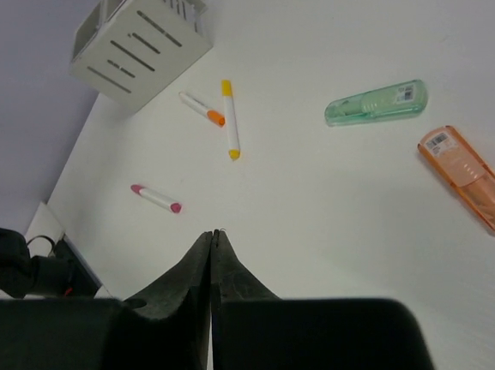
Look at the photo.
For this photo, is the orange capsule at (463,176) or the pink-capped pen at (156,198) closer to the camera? the orange capsule
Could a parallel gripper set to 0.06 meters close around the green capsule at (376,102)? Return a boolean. true
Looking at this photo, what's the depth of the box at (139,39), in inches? roughly 19.1 inches
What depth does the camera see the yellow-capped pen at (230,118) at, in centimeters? roughly 41.4 centimeters
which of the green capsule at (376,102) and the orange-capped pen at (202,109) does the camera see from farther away the orange-capped pen
